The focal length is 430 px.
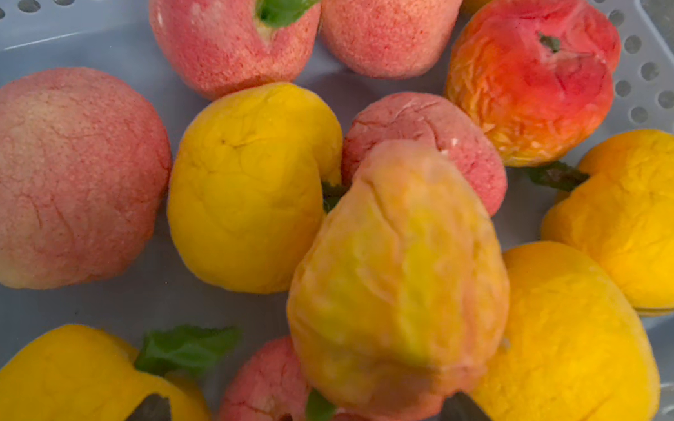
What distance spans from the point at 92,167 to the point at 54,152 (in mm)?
12

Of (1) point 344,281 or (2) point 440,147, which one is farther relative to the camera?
(2) point 440,147

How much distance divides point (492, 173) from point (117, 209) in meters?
0.131

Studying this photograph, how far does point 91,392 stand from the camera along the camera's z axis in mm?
115

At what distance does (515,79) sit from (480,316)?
0.339 ft

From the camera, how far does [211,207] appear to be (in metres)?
0.138

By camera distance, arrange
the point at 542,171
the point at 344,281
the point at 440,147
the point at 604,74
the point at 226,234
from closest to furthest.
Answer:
the point at 344,281, the point at 226,234, the point at 440,147, the point at 604,74, the point at 542,171

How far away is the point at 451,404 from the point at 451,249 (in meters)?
0.032

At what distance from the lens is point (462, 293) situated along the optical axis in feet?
0.354

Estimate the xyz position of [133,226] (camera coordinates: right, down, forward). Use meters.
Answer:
(-0.069, 0.005, 0.141)

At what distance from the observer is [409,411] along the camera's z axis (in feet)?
0.369

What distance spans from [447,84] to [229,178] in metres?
0.117

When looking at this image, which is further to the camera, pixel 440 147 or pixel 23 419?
pixel 440 147

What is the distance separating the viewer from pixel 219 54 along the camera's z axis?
154mm

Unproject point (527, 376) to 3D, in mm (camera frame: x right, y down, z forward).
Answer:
(56, 46, 141)

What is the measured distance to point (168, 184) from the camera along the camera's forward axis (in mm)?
155

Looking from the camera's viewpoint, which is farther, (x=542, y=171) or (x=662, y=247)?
(x=542, y=171)

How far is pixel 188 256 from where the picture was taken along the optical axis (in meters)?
0.147

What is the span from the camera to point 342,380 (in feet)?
0.364

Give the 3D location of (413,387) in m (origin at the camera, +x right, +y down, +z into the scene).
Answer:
(0.017, 0.038, 0.108)

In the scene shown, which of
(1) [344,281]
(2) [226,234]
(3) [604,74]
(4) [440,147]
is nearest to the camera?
(1) [344,281]

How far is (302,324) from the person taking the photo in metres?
0.113

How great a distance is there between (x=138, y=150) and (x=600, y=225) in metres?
0.172
